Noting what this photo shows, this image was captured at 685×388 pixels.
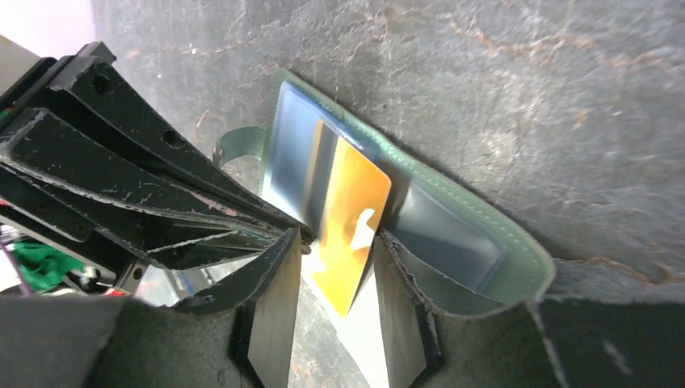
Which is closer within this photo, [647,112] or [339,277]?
[647,112]

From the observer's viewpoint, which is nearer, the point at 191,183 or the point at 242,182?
the point at 191,183

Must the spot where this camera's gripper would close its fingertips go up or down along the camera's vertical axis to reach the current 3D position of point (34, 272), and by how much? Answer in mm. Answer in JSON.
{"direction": "down", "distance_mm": 167}

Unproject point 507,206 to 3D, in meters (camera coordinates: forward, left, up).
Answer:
(0.111, -0.053, -0.004)

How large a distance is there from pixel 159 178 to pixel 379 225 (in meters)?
0.095

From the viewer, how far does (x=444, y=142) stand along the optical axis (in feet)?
0.405

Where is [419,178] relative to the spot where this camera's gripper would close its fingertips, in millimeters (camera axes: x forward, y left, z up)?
(-18, -31, 23)

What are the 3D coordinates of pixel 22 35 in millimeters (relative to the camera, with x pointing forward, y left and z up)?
(608, 557, 280)

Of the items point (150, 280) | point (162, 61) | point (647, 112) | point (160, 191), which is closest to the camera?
point (647, 112)

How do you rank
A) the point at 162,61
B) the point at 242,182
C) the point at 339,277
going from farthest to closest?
the point at 162,61, the point at 242,182, the point at 339,277

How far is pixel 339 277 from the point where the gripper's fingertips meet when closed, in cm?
3.4

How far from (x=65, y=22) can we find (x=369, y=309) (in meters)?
0.788

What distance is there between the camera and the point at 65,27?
635 mm

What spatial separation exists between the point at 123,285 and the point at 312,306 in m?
0.103

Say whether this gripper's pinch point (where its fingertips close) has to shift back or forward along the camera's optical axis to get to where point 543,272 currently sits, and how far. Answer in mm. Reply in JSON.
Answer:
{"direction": "back", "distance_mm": 45}

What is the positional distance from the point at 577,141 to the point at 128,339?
107 millimetres

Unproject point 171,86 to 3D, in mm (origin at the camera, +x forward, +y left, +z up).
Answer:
(340, 166, 107)

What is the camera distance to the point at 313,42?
0.548 feet

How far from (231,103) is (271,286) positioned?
19.2 cm

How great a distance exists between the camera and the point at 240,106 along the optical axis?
0.778ft

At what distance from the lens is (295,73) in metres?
0.182

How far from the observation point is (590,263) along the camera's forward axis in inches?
3.78

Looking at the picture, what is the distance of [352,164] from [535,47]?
8.0 cm

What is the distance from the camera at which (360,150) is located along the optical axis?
5.84 inches

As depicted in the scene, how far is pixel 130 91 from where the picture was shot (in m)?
0.144

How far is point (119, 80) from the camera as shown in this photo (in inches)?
5.54

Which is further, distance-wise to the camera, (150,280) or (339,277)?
(150,280)
